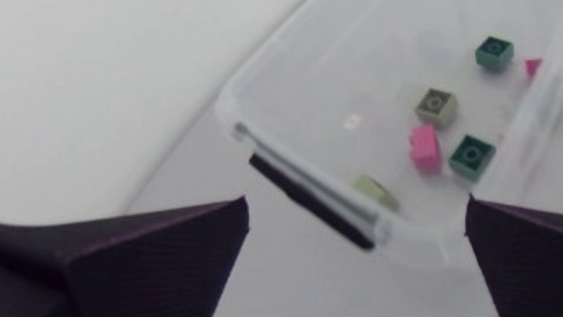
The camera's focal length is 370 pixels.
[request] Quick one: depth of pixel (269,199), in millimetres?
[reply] It's about 417 millimetres away.
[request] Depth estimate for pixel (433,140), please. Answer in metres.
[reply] It's 0.300 metres away.
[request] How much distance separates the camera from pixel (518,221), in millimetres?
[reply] Maybe 69 millimetres.
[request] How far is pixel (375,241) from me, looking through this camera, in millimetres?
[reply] Maybe 149 millimetres.
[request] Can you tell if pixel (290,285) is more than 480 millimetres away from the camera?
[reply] No
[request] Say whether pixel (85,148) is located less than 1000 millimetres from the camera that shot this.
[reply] Yes
